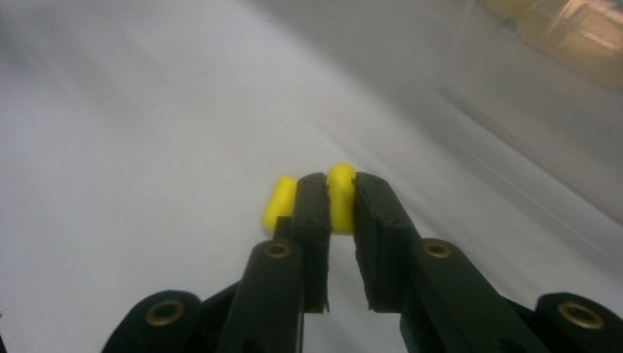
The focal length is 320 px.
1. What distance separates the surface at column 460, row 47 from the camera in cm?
Around 18.0 cm
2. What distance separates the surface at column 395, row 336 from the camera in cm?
Around 12.2 cm
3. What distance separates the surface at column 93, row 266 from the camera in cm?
Around 14.3 cm
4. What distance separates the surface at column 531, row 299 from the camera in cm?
Around 12.4 cm
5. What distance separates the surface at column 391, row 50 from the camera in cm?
Around 18.3 cm
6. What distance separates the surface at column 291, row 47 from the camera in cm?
Around 19.0 cm
